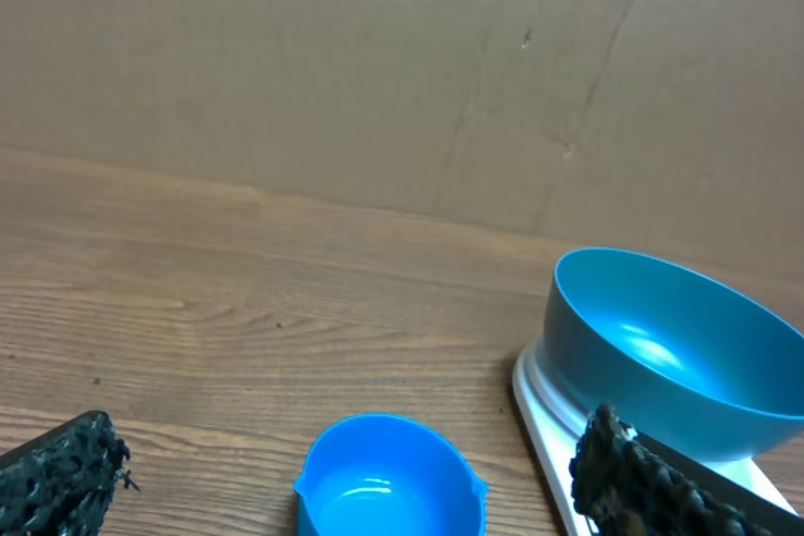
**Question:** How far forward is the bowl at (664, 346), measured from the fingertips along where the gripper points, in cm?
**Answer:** 23.8 cm in the pointing direction.

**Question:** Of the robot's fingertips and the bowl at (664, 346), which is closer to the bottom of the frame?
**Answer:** The robot's fingertips are nearer the bottom of the frame than the bowl at (664, 346).

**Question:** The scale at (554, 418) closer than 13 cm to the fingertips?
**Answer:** no

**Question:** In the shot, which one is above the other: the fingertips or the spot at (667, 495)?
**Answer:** The fingertips appear above the spot at (667, 495) in the shot.

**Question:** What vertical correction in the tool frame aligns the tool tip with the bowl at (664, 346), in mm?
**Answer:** The up/down move of the end effector in its own frame that lines it up with the bowl at (664, 346) is 147 mm down.

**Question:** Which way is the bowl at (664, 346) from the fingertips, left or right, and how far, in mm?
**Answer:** Close to 237 mm right.

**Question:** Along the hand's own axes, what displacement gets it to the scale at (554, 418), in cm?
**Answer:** Shift 12.9 cm right, 15.6 cm down and 17.0 cm forward.

